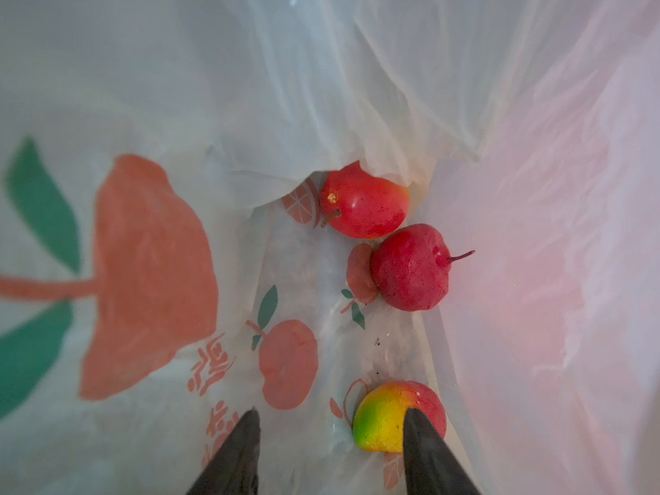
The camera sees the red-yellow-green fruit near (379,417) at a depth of 211 mm.
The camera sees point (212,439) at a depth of 144 mm.
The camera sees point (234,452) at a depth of 74 mm.
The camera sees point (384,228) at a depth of 212 mm.
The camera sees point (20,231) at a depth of 102 mm.
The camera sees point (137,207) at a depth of 128 mm.
